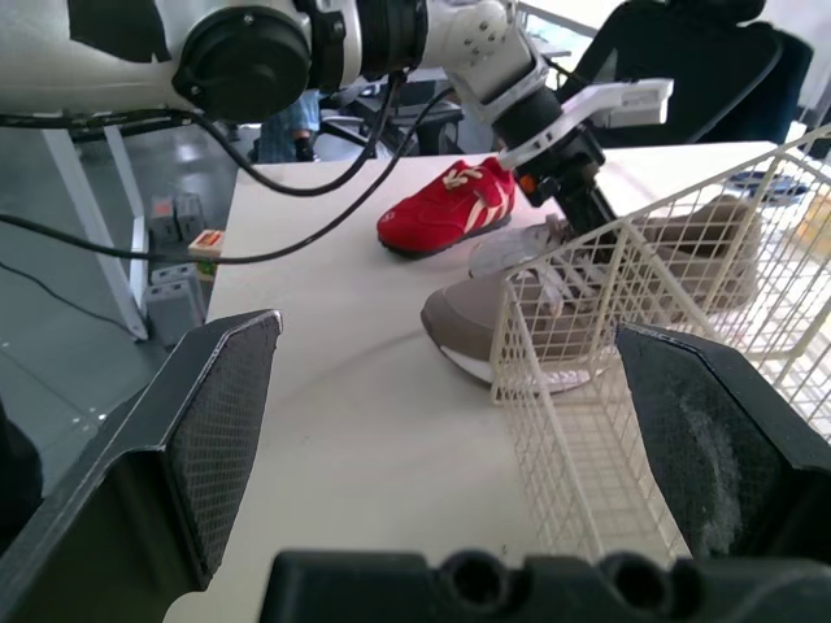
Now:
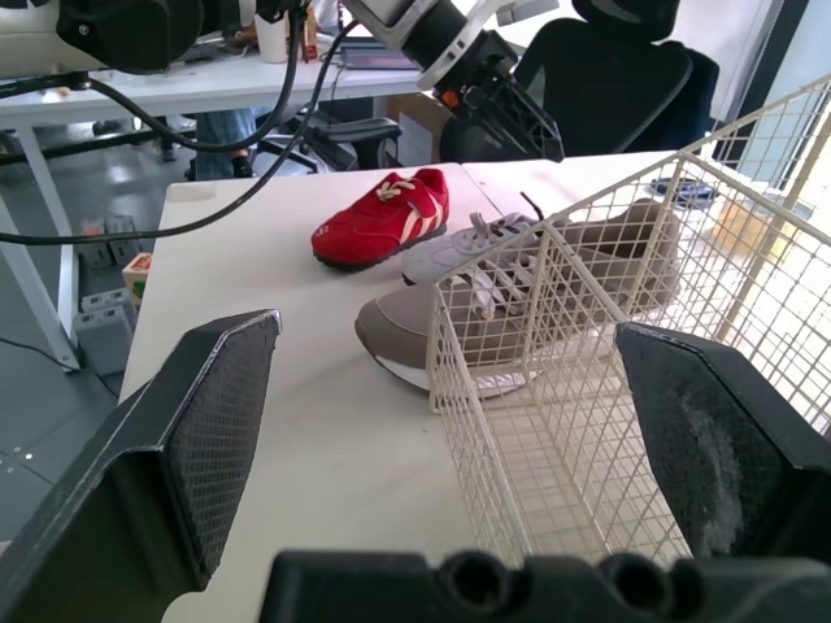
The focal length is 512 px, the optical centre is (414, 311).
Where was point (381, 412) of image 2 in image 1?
[442, 401]
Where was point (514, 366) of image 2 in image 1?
[580, 363]
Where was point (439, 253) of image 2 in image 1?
[507, 247]
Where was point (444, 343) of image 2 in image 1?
[512, 337]
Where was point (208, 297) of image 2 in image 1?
[276, 279]
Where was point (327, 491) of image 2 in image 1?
[389, 475]
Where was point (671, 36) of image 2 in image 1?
[760, 17]
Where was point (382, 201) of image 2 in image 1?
[448, 189]
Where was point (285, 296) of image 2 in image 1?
[348, 280]
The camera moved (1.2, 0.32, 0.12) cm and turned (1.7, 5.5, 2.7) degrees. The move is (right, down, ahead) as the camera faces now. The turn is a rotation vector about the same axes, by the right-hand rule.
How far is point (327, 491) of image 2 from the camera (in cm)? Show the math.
Same point in image 1: (389, 475)
Lens distortion: small
Without the rotation = (389, 475) rotated by (-1.7, -5.5, -2.7) degrees = (347, 496)
Parallax in x = 347 − 327 = 20 px
Pixels from centre = 347 − 414 = -67 px
Depth = (focal length × move right − pixels from centre × move ahead) ÷ parallax = (512 × 1.2 − (-67) × 0.12) ÷ 20 = (614.4 − (-8.04)) ÷ 20 = 622.44 ÷ 20 = 31.1 cm
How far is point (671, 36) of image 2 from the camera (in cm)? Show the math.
Same point in image 1: (760, 17)
Lens distortion: small
Without the rotation = (760, 17) rotated by (-1.7, -5.5, -2.7) degrees = (675, 39)
Parallax in x = 675 − 671 = 4 px, too small to triangulate
Depth ≈ 100.4 cm
